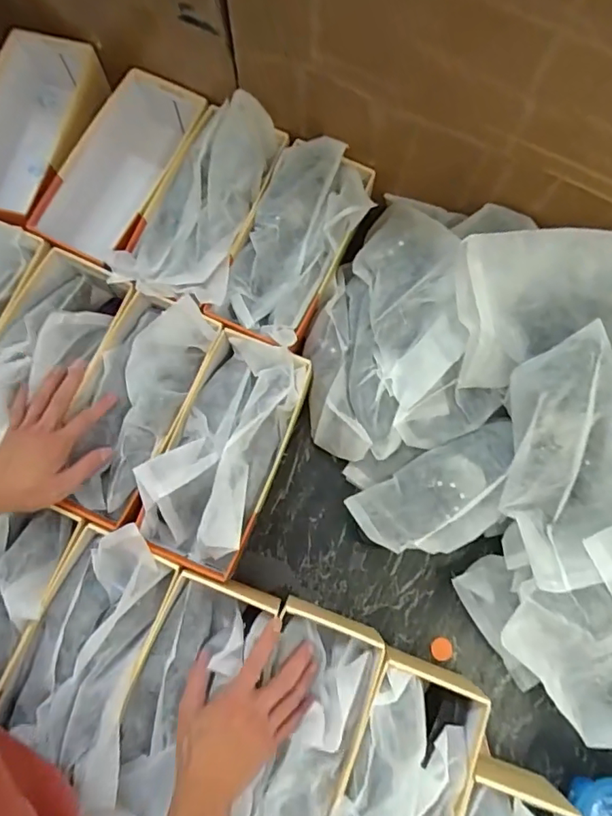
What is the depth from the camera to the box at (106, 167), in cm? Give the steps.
Edges: (168, 81), (65, 250)
True size parallel to the image plane ≈ 28.5 cm
Size in the image = √((168 - 65)² + (250 - 81)²) = 198 px
Focal length ≈ 520 px
Depth = focal length × true size / size in the image = 520 × 28.5 / 198 = 74.8 cm
